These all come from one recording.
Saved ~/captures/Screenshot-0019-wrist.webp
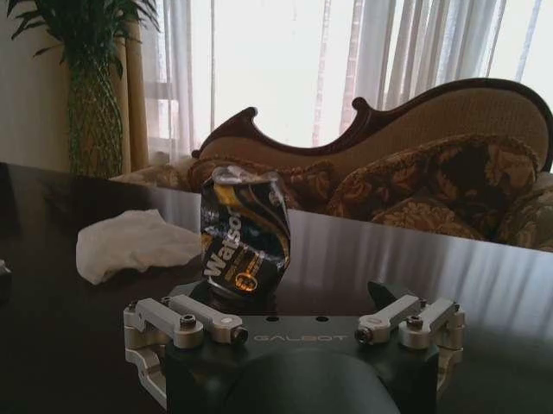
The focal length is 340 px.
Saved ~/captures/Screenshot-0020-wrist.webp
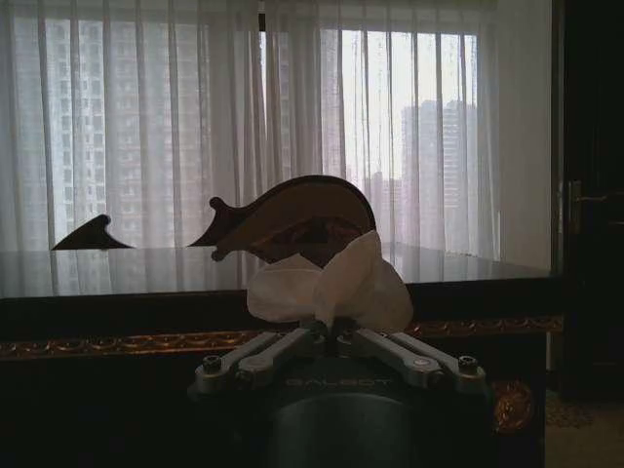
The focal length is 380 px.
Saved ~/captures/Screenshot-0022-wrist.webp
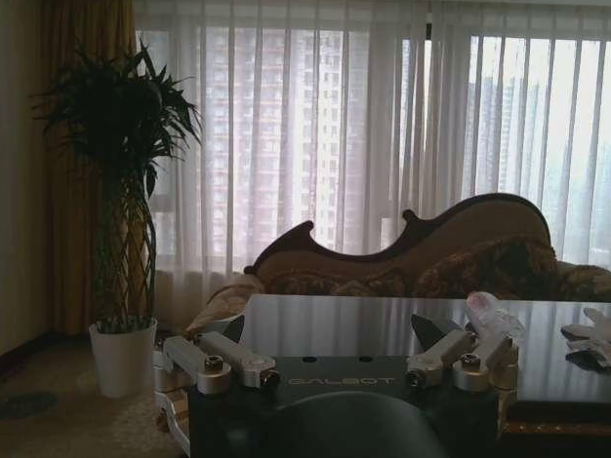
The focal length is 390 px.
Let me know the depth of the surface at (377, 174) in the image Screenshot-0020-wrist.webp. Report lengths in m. I'd estimate 2.59m.
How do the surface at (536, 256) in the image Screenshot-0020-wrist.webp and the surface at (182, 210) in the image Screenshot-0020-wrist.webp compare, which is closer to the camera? It's the surface at (536, 256) in the image Screenshot-0020-wrist.webp.
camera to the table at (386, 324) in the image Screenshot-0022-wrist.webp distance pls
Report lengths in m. I'd say 0.68m.
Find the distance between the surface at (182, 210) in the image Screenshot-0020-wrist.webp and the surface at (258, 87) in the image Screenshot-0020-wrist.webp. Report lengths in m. Somewhere around 0.94m.
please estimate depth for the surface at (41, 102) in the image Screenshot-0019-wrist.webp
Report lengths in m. Somewhere near 2.44m.
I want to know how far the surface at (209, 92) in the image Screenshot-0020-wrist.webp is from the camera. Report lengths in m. It's about 2.44m away.
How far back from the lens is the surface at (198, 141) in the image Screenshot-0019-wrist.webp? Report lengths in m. 2.53m.
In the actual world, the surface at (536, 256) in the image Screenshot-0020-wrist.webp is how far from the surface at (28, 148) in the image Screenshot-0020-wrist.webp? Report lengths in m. I get 2.95m.
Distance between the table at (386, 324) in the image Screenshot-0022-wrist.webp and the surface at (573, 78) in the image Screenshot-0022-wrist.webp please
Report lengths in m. Roughly 2.86m in a straight line.
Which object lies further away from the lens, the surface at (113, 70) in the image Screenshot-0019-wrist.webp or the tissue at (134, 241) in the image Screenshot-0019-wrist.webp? The surface at (113, 70) in the image Screenshot-0019-wrist.webp is deeper.
